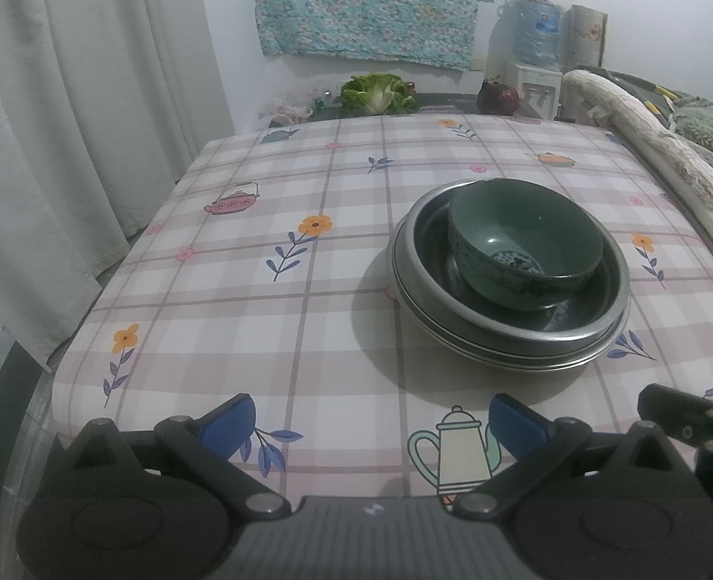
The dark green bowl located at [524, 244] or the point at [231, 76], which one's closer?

dark green bowl located at [524, 244]

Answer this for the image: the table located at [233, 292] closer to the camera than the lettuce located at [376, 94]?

yes

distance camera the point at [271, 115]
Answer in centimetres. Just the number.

186.0

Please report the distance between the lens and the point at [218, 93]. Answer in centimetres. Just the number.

148.3

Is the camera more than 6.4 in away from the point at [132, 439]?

no

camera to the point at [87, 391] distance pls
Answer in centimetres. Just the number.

24.5

